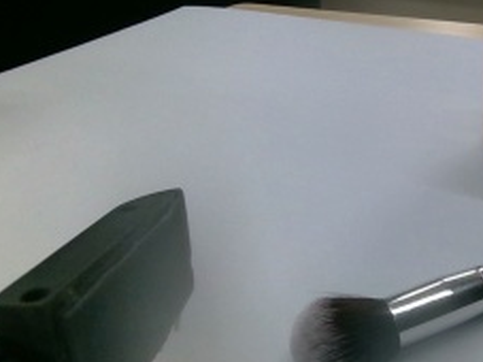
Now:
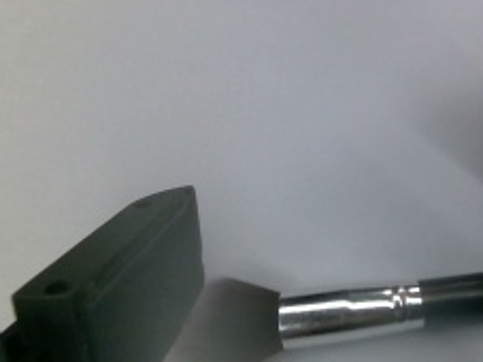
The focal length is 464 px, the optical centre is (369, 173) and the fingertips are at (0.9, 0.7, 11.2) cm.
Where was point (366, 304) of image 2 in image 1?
[462, 283]
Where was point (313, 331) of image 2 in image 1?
[426, 317]
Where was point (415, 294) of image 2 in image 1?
out of view
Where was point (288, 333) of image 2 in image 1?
[404, 324]
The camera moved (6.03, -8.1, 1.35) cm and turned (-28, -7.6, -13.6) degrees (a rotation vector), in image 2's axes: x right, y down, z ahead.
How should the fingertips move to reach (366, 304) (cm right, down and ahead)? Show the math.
Same point in image 1: (462, 283)
Lens distortion: small
Without the rotation = (462, 283) rotated by (28, 7.6, 13.6) degrees = (526, 81)
Disparity in y = 81 - 304 = -223 px
Pixels from centre = 81 - 173 = -92 px
Depth = (focal length · move down - pixels from centre · move ahead) / disparity = (464 · (-8.1) - (-92) · 1.35) / (-223) = (-3758.4 - (-124.2)) / (-223) = -3634.2 / (-223) = 16.3 cm
Right of the camera = (x - centre x) · depth / focal length = (366 - 369) · 16.3 / 464 = -0.1 cm
Down from the camera = (y - centre y) · depth / focal length = (304 - 173) · 16.3 / 464 = 4.6 cm
Offset = (right, down, depth) - fingertips = (-0.1, 4.6, 16.3) - (0.9, 0.7, 11.2) = (-1.0, 3.9, 5.1) cm
Would closing now pinch that exact spot? no
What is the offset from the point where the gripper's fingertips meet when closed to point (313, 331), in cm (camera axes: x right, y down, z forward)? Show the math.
Same point in image 1: (426, 317)
Lens distortion: small
Without the rotation = (426, 317) rotated by (28, 7.6, 13.6) degrees = (479, 104)
Disparity in y = 104 - 331 = -227 px
Pixels from centre = 104 - 173 = -69 px
Depth = (focal length · move down - pixels from centre · move ahead) / disparity = (464 · (-8.1) - (-69) · 1.35) / (-227) = (-3758.4 - (-93.15)) / (-227) = -3665.25 / (-227) = 16.1 cm
Right of the camera = (x - centre x) · depth / focal length = (313 - 369) · 16.1 / 464 = -1.9 cm
Down from the camera = (y - centre y) · depth / focal length = (331 - 173) · 16.1 / 464 = 5.5 cm
Offset = (right, down, depth) - fingertips = (-1.9, 5.5, 16.1) - (0.9, 0.7, 11.2) = (-2.8, 4.8, 4.9) cm
Would closing now pinch that exact spot? no
